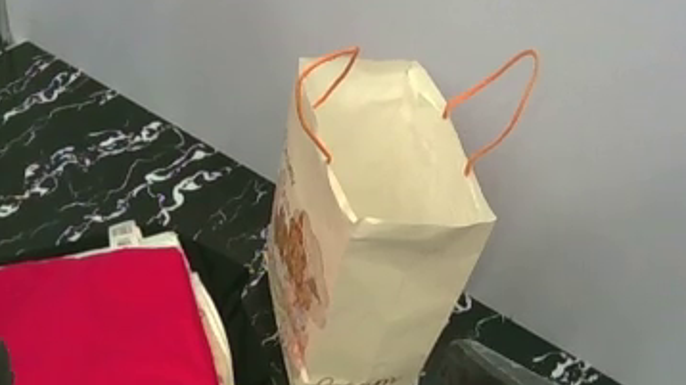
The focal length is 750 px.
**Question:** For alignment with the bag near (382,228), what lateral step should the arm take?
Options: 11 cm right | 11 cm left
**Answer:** 11 cm right

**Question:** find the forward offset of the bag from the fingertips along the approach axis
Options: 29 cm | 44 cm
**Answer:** 29 cm

